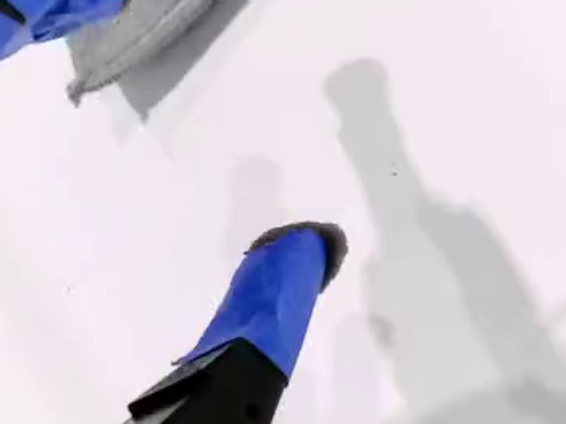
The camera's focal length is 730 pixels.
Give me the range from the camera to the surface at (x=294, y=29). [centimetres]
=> 21.3 centimetres
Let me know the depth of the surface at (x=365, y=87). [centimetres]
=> 20.1 centimetres
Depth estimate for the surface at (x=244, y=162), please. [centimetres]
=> 23.2 centimetres
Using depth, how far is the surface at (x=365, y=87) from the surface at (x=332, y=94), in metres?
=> 0.011 metres
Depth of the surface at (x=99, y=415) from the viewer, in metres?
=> 0.288 metres
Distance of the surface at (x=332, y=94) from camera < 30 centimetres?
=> yes
